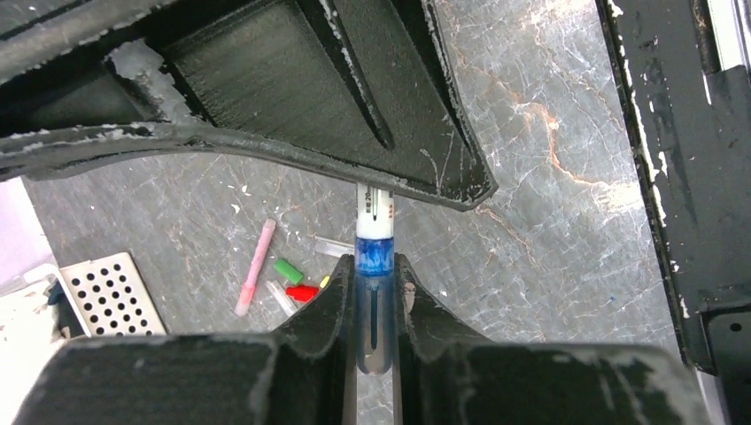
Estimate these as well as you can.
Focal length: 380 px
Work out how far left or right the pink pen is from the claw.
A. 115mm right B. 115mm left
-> B
